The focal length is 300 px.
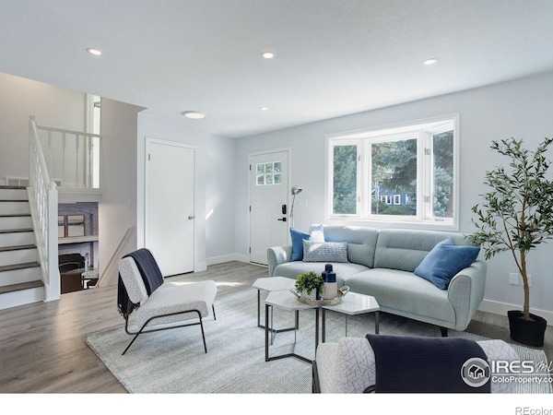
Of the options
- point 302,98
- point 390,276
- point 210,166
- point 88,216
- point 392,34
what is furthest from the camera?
point 88,216

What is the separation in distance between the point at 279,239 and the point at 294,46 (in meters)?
3.40

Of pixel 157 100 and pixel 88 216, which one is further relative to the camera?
pixel 88 216

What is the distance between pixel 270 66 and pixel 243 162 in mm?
3174

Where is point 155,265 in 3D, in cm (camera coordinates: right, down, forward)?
(-116, 55, 291)

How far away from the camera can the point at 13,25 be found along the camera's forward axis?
83.1 inches

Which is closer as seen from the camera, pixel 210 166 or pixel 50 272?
pixel 50 272

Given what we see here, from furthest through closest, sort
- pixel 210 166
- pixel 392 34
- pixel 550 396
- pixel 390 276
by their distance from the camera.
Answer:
1. pixel 210 166
2. pixel 390 276
3. pixel 392 34
4. pixel 550 396

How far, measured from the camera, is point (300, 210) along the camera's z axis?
4922 millimetres

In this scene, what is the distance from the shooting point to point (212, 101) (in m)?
3.77

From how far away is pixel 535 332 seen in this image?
97.0 inches

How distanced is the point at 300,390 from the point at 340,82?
9.11ft

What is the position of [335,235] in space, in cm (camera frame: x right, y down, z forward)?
(79, 37, 402)

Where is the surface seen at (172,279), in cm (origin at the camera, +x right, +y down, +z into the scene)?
(-155, 108, 456)

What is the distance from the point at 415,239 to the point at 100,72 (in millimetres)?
3645

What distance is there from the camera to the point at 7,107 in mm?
5624

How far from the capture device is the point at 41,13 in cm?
197

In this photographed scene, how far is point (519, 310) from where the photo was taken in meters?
3.00

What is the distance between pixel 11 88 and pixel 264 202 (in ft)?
16.9

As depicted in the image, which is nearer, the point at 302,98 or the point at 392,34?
the point at 392,34

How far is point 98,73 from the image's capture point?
9.59 ft

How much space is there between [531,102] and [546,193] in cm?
109

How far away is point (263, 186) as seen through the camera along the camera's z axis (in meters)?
5.51
